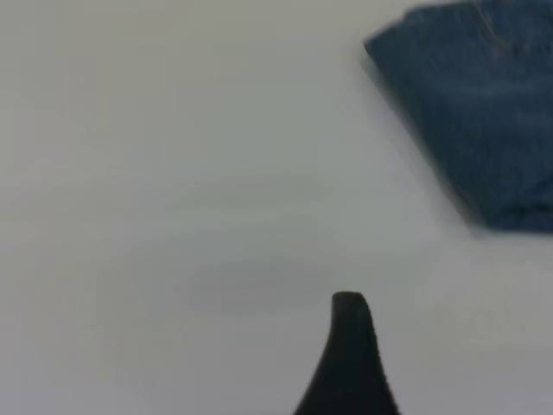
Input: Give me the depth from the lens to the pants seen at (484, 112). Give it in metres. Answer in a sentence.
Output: The pants seen at (484, 112) lies at roughly 0.463 metres from the camera.
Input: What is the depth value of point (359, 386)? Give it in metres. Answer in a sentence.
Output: The camera sees point (359, 386) at a depth of 0.087 metres.
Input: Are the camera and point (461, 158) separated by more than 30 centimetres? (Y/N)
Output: Y.
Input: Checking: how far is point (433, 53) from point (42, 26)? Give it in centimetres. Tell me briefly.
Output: Straight-line distance, point (433, 53) to point (42, 26): 39.4 centimetres.
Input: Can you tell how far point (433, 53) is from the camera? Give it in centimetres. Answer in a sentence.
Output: Point (433, 53) appears at a camera distance of 50.1 centimetres.
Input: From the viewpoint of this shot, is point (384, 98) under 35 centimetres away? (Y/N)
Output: N.
